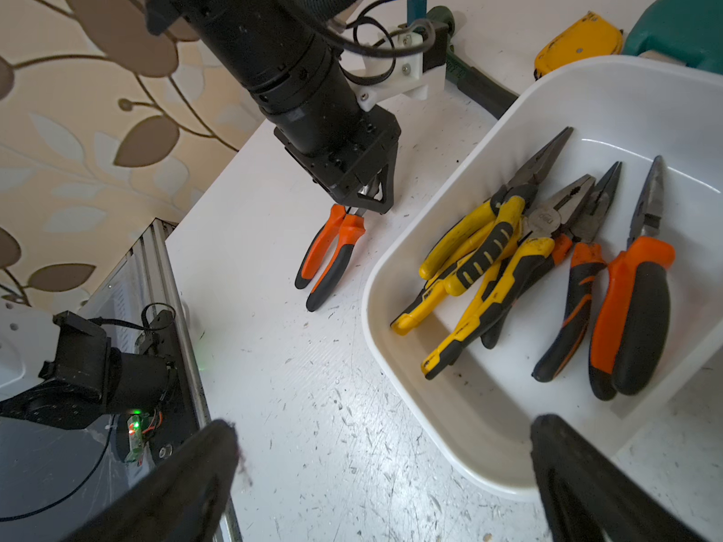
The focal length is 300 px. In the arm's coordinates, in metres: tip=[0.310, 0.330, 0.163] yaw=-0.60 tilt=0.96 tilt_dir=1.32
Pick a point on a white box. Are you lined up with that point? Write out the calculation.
White box: at (712, 111)
Spot straight below the gripper: (467, 423)
Error right in the picture ≈ 0.161 m
Error up in the picture ≈ 0.153 m
Picture right, in the arm's axes = (cos(yaw), sin(yaw)) = (cos(-0.60), sin(-0.60)) = (0.825, -0.565)
Picture up, in the arm's axes = (-sin(yaw), cos(yaw)) = (0.565, 0.825)
Move = error right × picture right + error up × picture up = 0.161 × (0.825, -0.565) + 0.153 × (0.565, 0.825) = (0.219, 0.035) m
New position = tip + move = (0.310, 0.330) + (0.219, 0.035) = (0.529, 0.365) m
Distance to move = √(0.219² + 0.035²) = 0.222 m
Lined up (within 0.02 m)? 0.222 ≥ 0.02, so no
